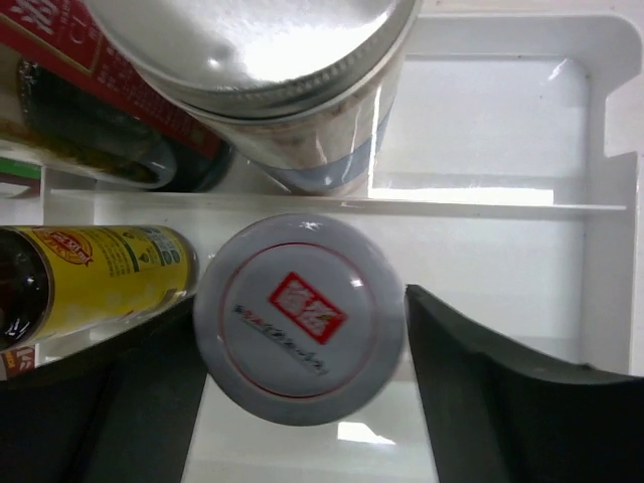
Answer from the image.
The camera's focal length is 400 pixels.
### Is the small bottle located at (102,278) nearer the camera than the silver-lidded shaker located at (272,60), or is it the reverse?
The silver-lidded shaker, by the look of it.

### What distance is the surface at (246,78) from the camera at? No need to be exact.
Around 60 mm.

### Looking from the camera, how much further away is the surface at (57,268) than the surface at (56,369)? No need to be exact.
45 mm behind.

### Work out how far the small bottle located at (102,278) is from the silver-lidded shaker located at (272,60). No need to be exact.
I'd say 111 mm.

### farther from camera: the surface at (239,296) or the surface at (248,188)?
The surface at (248,188), I'd say.

